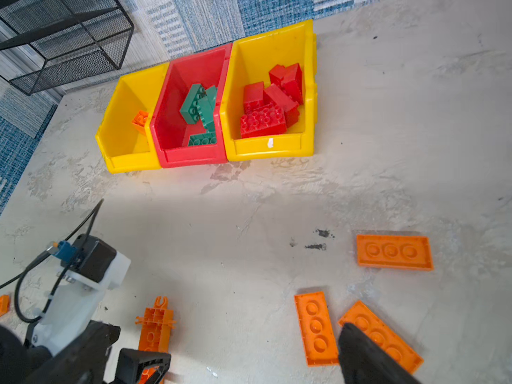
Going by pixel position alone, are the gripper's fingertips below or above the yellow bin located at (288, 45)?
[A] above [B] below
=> B
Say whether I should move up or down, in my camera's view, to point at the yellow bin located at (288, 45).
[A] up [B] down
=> A
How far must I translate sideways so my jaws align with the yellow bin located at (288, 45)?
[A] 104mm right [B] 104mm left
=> A
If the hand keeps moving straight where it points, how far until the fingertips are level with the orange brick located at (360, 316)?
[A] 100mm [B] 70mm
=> A
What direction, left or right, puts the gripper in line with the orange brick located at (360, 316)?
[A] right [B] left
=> A
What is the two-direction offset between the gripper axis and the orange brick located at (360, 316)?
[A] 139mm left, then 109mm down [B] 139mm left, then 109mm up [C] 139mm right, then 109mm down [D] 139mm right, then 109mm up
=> C
